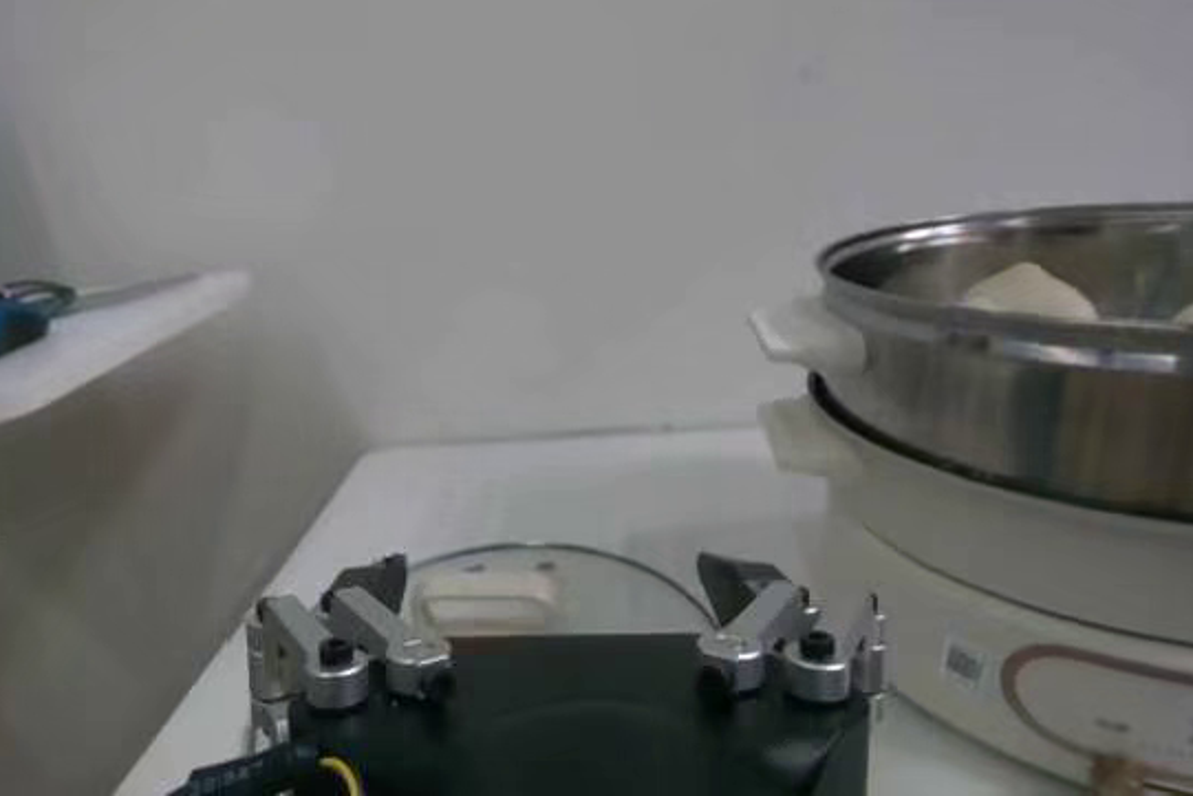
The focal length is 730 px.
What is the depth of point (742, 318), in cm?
70.8
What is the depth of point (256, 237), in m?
0.737
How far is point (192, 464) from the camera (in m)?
0.843
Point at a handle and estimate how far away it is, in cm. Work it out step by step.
Location: (805, 338)
Edges: (757, 337), (863, 337)
Span in the image = 863 − 757 = 106 px
True span ≈ 5.1 cm
Depth = focal length × true span / span in the image = 730 × 5.1 / 106 = 35.1 cm
